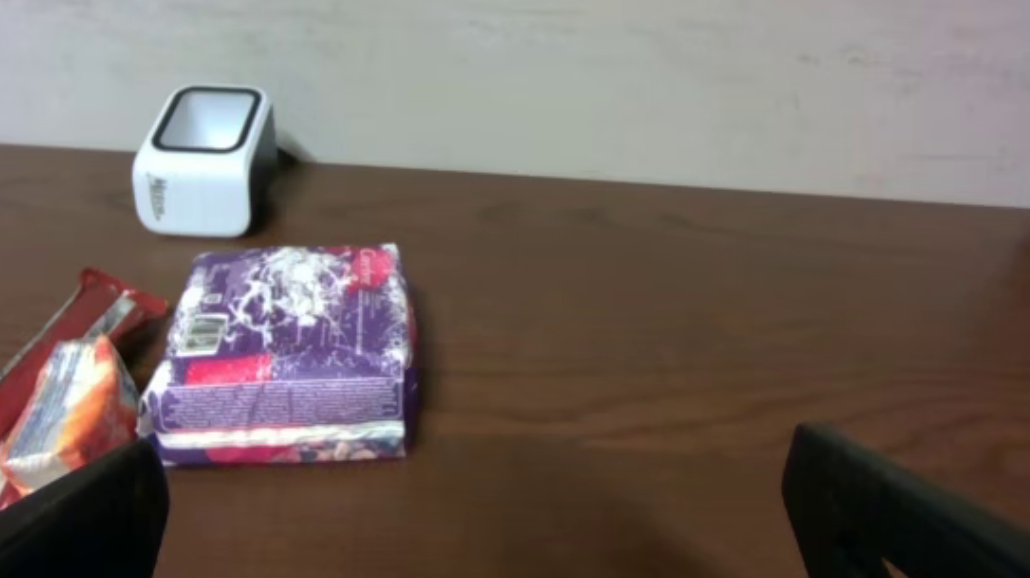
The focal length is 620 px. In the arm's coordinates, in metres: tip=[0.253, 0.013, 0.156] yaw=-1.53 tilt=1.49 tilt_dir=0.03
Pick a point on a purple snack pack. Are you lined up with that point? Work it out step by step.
Purple snack pack: at (285, 381)
Where the gripper would land if lowered vertically: below the picture
Gap right in the picture ≈ -0.074 m
Gap up in the picture ≈ 0.144 m
Picture right, in the arm's axes = (cos(yaw), sin(yaw)) = (cos(-1.53), sin(-1.53)) = (0.041, -0.999)
Picture up, in the arm's axes = (-sin(yaw), cos(yaw)) = (0.999, 0.041)
Move = gap right · picture right + gap up · picture up = -0.074 · (0.041, -0.999) + 0.144 · (0.999, 0.041) = (0.141, 0.080) m
Goal = tip + move = (0.253, 0.013) + (0.141, 0.080) = (0.394, 0.093) m
Distance to move = √(0.141² + 0.080²) = 0.162 m
Lined up (within 0.02 m)? 0.162 ≥ 0.02, so no
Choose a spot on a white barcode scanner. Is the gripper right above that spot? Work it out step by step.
White barcode scanner: at (205, 158)
Where the gripper would land if lowered vertically: below the picture
Gap right in the picture ≈ -0.189 m
Gap up in the picture ≈ 0.369 m
Picture right, in the arm's axes = (cos(yaw), sin(yaw)) = (cos(-1.53), sin(-1.53)) = (0.041, -0.999)
Picture up, in the arm's axes = (-sin(yaw), cos(yaw)) = (0.999, 0.041)
Move = gap right · picture right + gap up · picture up = -0.189 · (0.041, -0.999) + 0.369 · (0.999, 0.041) = (0.361, 0.204) m
Goal = tip + move = (0.253, 0.013) + (0.361, 0.204) = (0.614, 0.217) m
Distance to move = √(0.361² + 0.204²) = 0.415 m
Lined up (within 0.02 m)? 0.415 ≥ 0.02, so no
